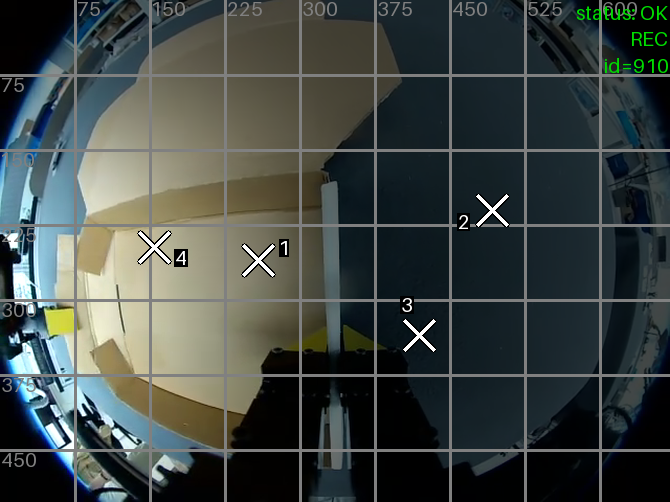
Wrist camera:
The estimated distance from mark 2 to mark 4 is 0.236 meters.
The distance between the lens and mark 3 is 0.116 meters.
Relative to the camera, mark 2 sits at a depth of 0.117 meters.
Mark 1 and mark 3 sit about 0.103 meters from each other.
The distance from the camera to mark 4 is 0.119 meters.
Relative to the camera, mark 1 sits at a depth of 0.119 meters.
